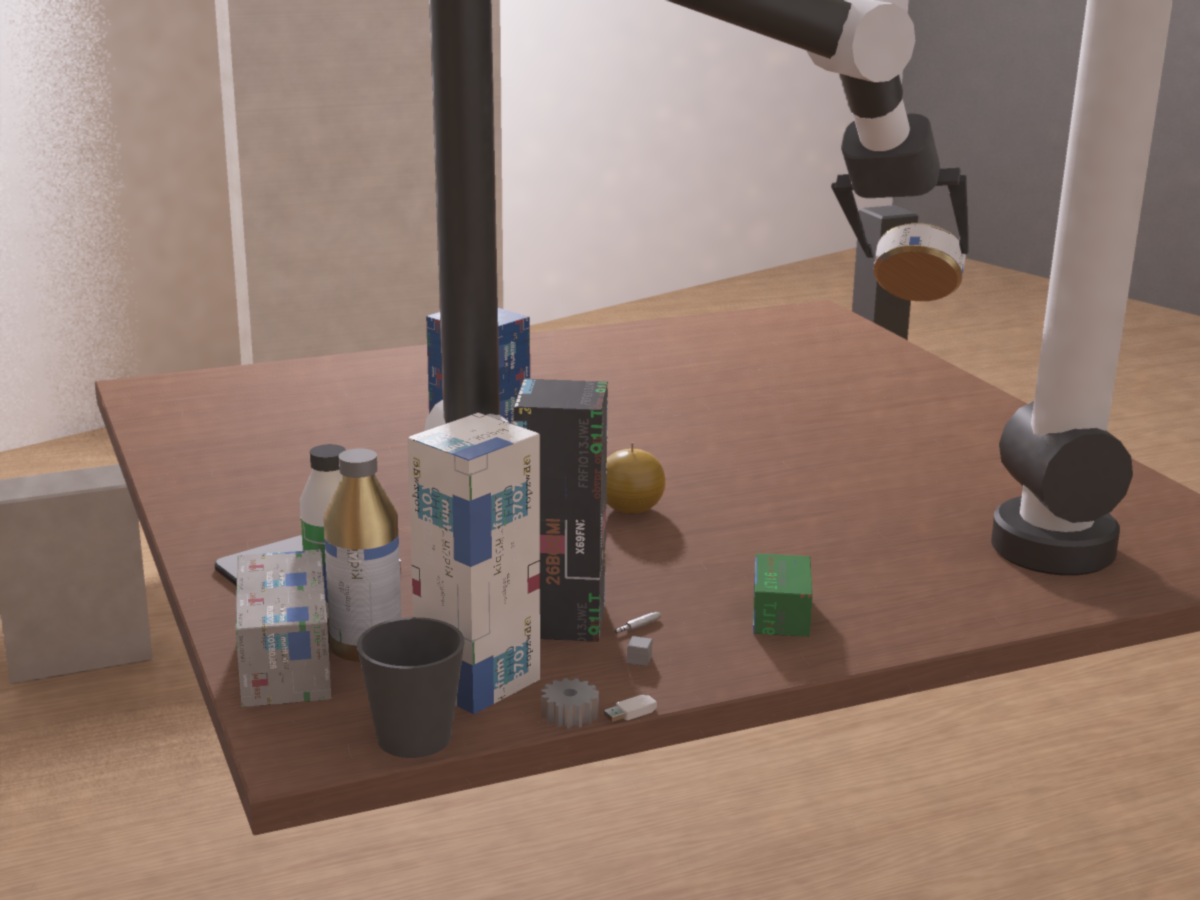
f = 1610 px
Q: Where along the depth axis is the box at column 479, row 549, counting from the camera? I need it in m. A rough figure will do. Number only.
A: 1.2
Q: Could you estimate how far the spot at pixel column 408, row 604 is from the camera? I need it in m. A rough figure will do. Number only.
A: 1.4
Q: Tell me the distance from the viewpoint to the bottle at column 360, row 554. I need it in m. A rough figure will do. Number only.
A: 1.3
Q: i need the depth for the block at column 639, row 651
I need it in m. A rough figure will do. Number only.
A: 1.3
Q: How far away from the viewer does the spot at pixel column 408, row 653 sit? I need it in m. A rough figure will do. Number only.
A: 1.2
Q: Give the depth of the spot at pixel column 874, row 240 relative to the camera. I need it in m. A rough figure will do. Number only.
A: 2.9
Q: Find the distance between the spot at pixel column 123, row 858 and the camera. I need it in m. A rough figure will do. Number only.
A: 2.2
